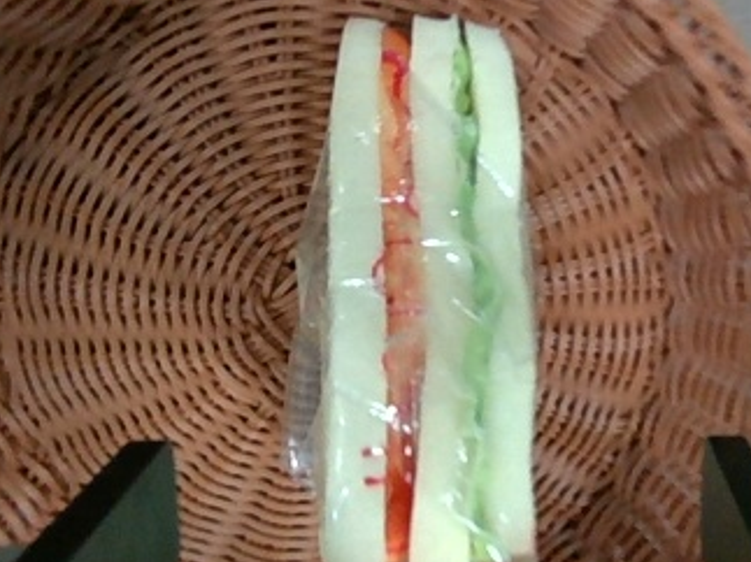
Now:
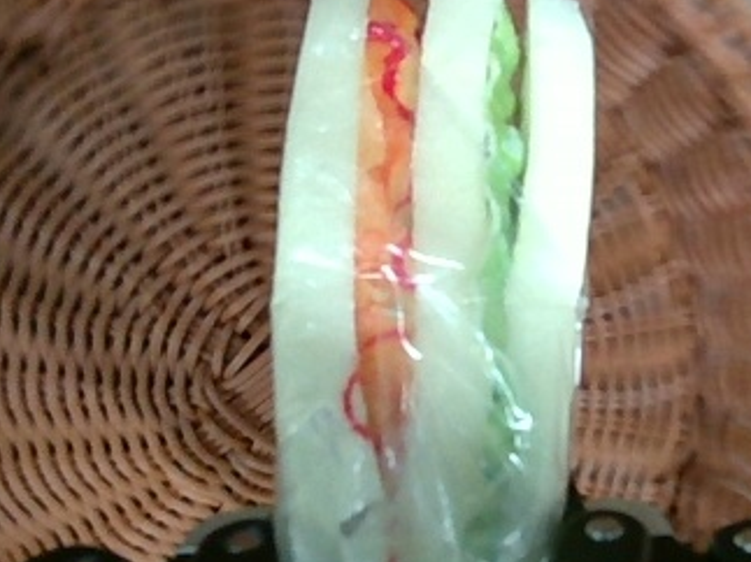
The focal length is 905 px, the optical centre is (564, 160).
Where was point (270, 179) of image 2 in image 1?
[322, 138]
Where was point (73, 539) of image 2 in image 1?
[134, 424]
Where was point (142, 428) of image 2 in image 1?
[200, 335]
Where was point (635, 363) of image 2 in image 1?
[614, 315]
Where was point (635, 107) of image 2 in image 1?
[630, 104]
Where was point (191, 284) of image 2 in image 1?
[251, 219]
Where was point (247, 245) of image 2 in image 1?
[300, 189]
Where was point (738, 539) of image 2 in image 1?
on the gripper
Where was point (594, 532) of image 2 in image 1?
on the gripper
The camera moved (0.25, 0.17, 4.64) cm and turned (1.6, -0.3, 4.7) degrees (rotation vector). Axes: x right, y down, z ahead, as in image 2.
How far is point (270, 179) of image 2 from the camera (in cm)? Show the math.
Same point in image 1: (322, 138)
Lens distortion: small
With the camera's turn undone = (322, 138) rotated by (-1.6, 0.3, -4.7) degrees = (327, 183)
Disparity in x = 327 - 270 = 57 px
Pixels from centre = 327 - 564 = -237 px
Depth = (focal length * move right - pixels from centre * move ahead) / disparity = (905 * 0.25 - (-237) * 4.64) / 57 = (226.25 - (-1099.68)) / 57 = 1325.93 / 57 = 23.3 cm
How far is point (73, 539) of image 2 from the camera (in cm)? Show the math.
Same point in image 1: (134, 424)
Lens distortion: small
With the camera's turn undone = (134, 424) rotated by (-1.6, 0.3, -4.7) degrees = (160, 485)
Disparity in x = 160 - 73 = 87 px
Pixels from centre = 160 - 564 = -404 px
Depth = (focal length * move right - pixels from centre * move ahead) / disparity = (905 * 0.25 - (-404) * 4.64) / 87 = (226.25 - (-1874.56)) / 87 = 2100.81 / 87 = 24.1 cm
